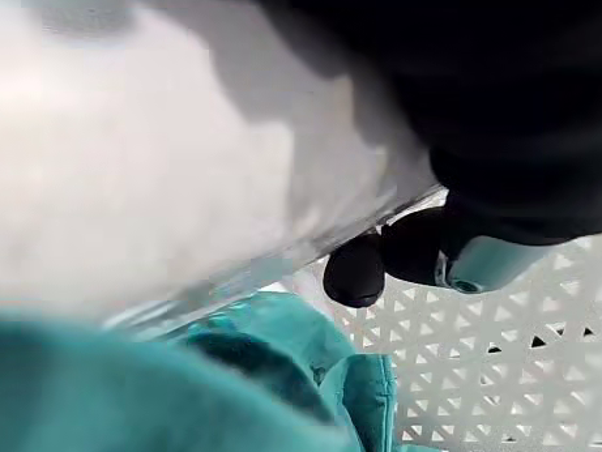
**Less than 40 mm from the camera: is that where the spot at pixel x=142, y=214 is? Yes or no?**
no

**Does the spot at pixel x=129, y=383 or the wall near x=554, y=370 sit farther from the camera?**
the wall near x=554, y=370

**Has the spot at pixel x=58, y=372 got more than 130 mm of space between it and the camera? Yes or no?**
no

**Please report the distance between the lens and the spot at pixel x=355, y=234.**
~99 mm

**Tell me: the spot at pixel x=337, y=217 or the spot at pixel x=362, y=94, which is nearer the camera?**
the spot at pixel x=362, y=94

